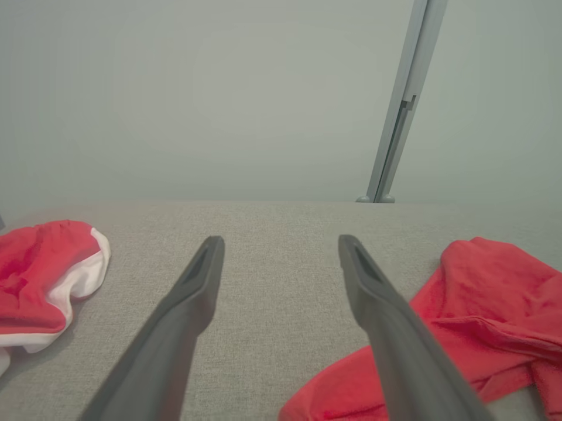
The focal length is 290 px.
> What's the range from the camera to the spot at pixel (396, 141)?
Depth: 0.725 m.
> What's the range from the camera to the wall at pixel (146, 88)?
Depth: 0.584 m.
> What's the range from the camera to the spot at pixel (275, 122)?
Depth: 0.656 m.
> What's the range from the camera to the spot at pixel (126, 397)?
Depth: 0.056 m.
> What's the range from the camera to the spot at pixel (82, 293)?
Depth: 0.259 m.
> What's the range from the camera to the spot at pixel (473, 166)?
Depth: 0.779 m.
